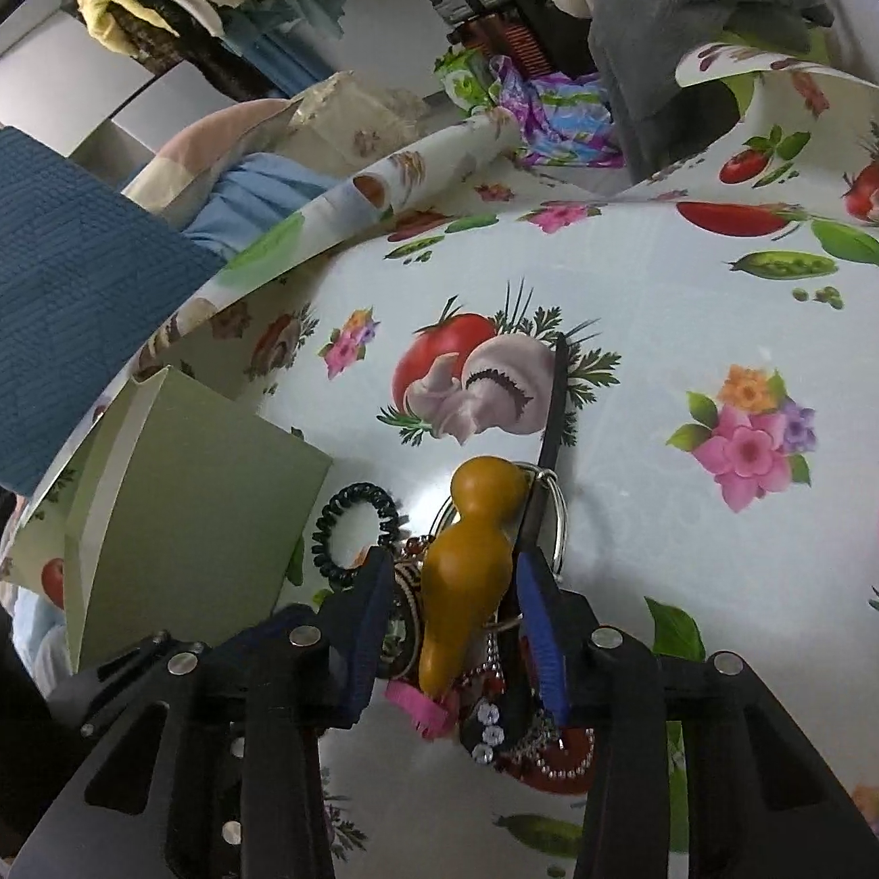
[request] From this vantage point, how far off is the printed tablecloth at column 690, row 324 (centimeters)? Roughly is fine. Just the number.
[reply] 15
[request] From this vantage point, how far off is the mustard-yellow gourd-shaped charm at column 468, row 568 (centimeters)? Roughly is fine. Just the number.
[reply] 12
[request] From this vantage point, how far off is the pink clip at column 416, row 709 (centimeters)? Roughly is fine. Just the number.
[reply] 13
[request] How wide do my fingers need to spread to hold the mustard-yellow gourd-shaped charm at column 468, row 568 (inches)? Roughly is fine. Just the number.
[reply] 1
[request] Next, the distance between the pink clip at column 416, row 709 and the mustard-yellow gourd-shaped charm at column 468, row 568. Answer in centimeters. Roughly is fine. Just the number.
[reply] 6
